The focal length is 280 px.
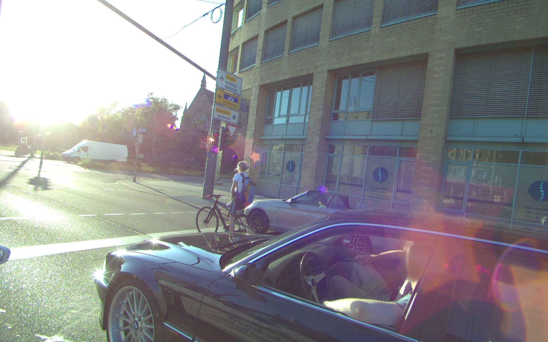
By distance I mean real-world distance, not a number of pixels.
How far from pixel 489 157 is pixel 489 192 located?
3.04m

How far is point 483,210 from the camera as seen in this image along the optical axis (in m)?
10.5

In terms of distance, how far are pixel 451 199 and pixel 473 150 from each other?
1.95 meters

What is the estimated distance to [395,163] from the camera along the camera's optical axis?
41.0ft

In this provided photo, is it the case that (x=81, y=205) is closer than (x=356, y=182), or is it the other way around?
(x=81, y=205)

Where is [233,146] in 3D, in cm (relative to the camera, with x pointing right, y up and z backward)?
(-966, 718, -6423)

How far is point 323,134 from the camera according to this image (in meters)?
14.5

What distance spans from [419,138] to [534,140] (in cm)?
347

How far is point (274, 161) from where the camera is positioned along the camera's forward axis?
1786cm

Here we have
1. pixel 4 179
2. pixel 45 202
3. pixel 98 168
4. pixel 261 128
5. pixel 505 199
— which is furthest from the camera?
pixel 98 168

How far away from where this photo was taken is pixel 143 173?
29616 mm

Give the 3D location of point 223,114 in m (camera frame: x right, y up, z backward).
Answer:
(-2.46, 2.93, -13.44)

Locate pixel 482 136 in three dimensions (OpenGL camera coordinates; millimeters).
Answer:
(7805, 1548, -10594)

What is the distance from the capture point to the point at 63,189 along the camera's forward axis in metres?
11.1

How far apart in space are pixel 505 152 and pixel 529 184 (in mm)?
1548

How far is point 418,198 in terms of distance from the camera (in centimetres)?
1109

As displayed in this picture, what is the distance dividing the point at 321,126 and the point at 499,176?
7.53 metres

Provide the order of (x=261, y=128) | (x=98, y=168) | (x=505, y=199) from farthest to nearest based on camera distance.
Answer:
1. (x=98, y=168)
2. (x=261, y=128)
3. (x=505, y=199)

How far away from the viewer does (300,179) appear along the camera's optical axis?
16.2 metres

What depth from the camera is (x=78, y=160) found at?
32.0 m

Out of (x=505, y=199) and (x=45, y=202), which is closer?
(x=45, y=202)

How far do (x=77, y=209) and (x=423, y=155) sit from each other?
11.8m

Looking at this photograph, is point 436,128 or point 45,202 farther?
point 436,128
